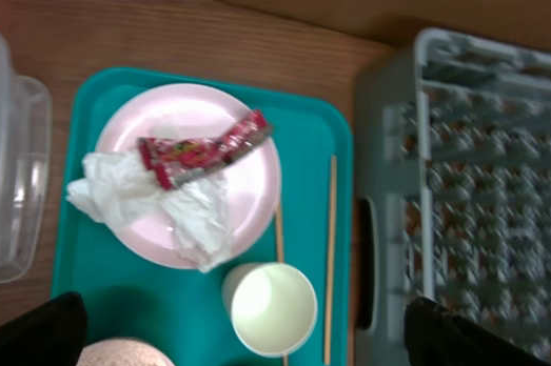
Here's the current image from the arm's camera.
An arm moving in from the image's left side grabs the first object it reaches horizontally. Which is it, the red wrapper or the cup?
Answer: the red wrapper
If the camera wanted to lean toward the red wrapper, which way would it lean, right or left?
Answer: left
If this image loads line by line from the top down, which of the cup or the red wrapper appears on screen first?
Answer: the red wrapper
